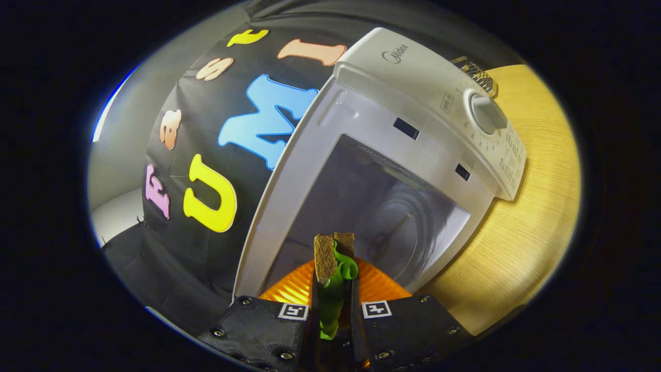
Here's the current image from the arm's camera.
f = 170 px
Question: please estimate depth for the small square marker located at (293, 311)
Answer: Looks like 5.8 centimetres.

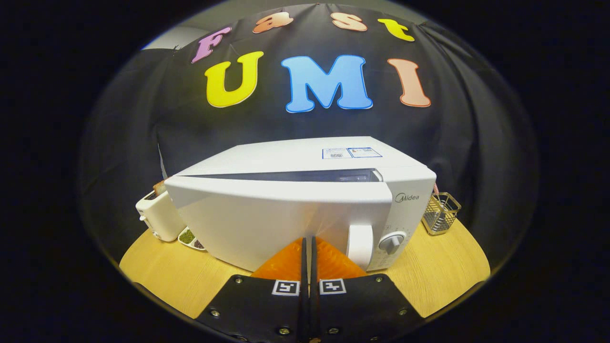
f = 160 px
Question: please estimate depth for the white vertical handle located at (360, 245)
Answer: Looks like 11.0 centimetres.

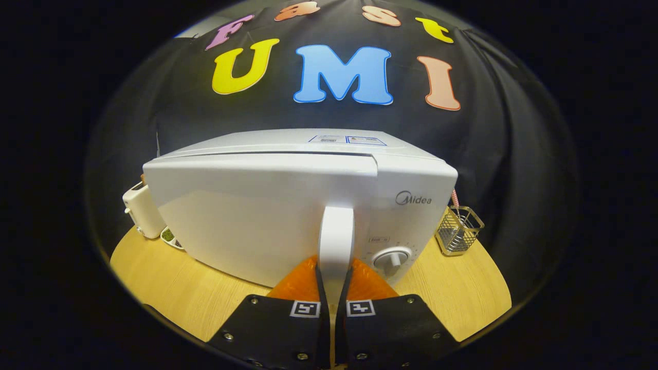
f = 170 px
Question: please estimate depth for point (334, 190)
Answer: Looks like 11.1 centimetres.

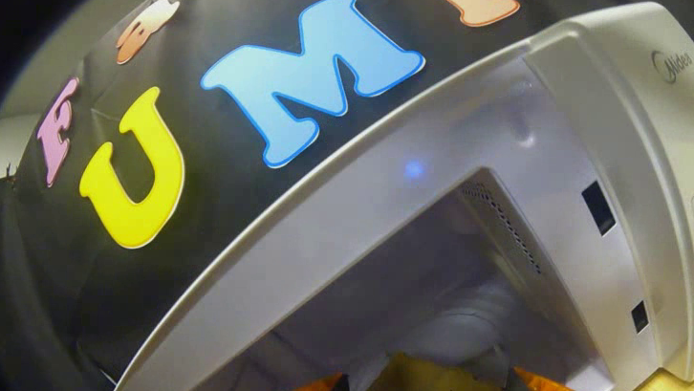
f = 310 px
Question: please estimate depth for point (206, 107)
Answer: Looks like 55.0 centimetres.

